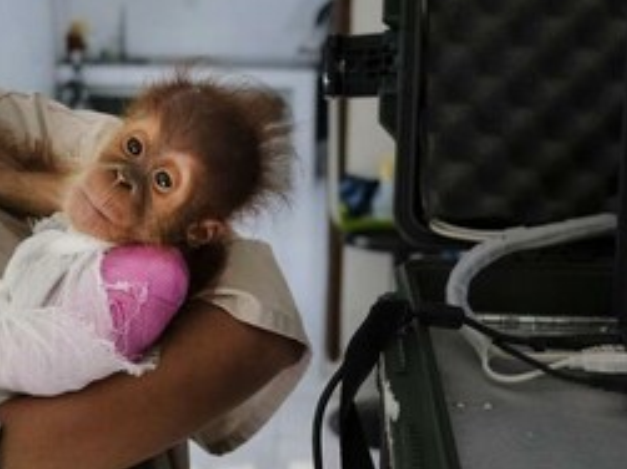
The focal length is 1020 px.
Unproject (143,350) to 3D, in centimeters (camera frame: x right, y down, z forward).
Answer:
(-13, 9, 81)

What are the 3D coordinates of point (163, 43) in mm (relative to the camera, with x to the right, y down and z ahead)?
(-944, -1208, 6430)

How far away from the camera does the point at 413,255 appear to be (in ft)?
2.90

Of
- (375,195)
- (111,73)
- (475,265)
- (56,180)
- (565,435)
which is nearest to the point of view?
(565,435)

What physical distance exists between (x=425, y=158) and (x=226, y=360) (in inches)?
9.3

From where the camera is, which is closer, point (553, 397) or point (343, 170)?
point (553, 397)

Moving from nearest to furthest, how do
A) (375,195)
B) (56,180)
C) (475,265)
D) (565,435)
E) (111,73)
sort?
(565,435) < (475,265) < (56,180) < (375,195) < (111,73)

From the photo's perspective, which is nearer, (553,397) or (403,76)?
(553,397)

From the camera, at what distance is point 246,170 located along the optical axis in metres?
0.90

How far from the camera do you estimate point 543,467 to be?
552mm

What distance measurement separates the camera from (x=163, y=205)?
86cm

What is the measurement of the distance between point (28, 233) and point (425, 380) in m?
0.45

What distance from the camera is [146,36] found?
6.41 metres

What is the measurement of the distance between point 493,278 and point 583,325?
8 centimetres

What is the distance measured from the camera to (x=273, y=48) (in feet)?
21.1

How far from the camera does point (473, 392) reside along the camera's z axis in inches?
25.3

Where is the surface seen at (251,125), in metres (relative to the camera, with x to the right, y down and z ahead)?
(-0.06, -0.10, 0.91)

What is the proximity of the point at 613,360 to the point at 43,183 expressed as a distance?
524mm

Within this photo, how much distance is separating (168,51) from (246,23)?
0.52 meters

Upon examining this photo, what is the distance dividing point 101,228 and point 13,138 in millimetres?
173

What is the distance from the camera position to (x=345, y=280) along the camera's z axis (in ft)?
11.0

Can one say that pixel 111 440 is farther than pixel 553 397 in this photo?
Yes

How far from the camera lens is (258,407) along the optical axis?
3.09ft
